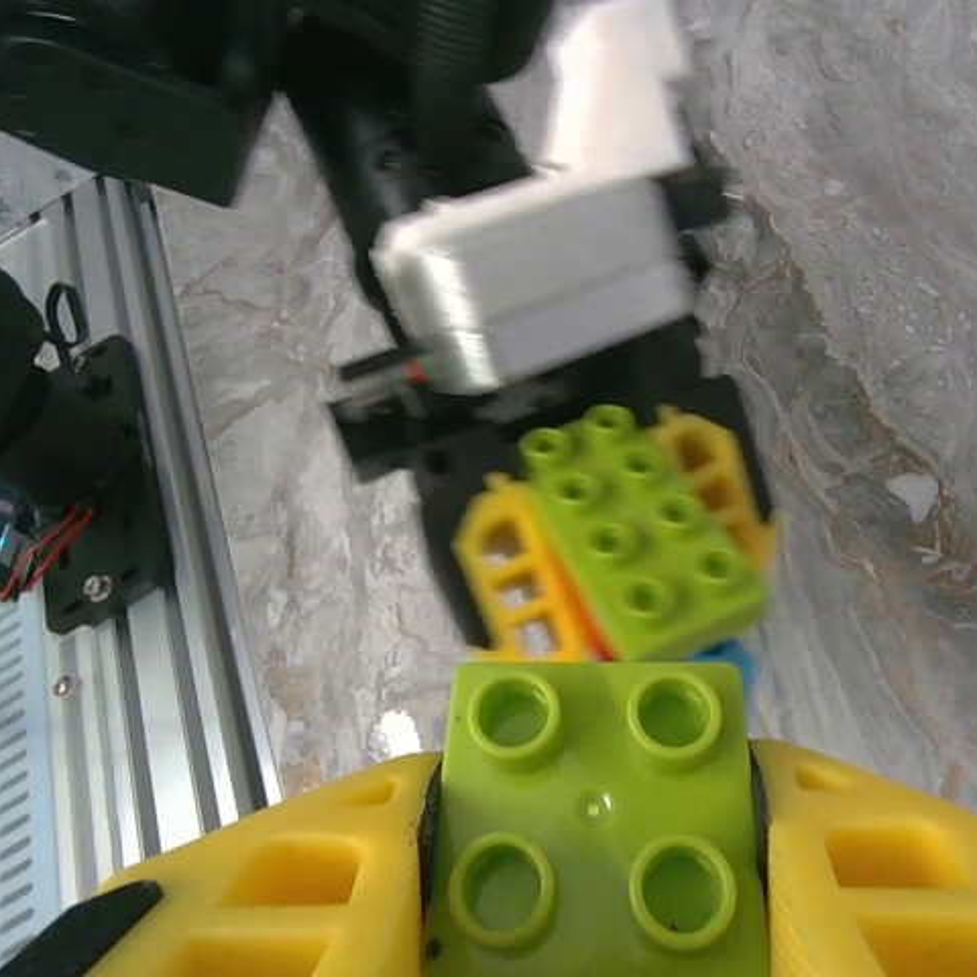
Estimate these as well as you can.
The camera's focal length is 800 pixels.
What is the lateral distance, with direction, from the gripper tips to the green toy brick at (631, 530)? (Unit: centimeters) No need to be exact.
1 centimeter to the right
where's the single lime brick at (591, 764) from the tool tip, lateral vertical and depth
(Unit: centimeters) No need to be exact.
0 centimeters to the left; 1 centimeter up; 1 centimeter back
How far ahead of the fingertips, along the gripper's axis, is the green toy brick at (631, 530)?
A. 8 centimeters B. 13 centimeters
A.
